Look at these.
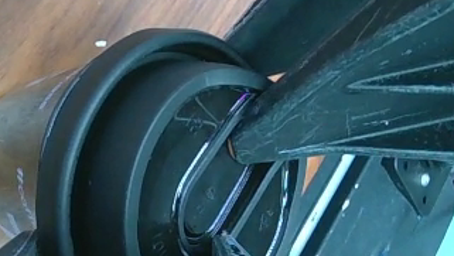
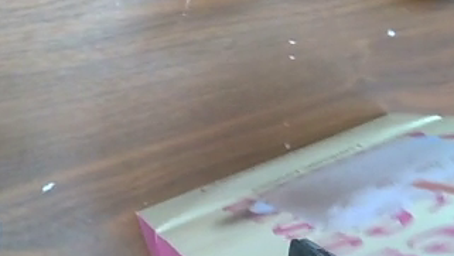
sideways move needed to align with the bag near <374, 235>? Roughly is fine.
9 centimeters to the right
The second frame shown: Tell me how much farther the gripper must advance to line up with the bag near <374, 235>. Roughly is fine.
approximately 4 centimeters
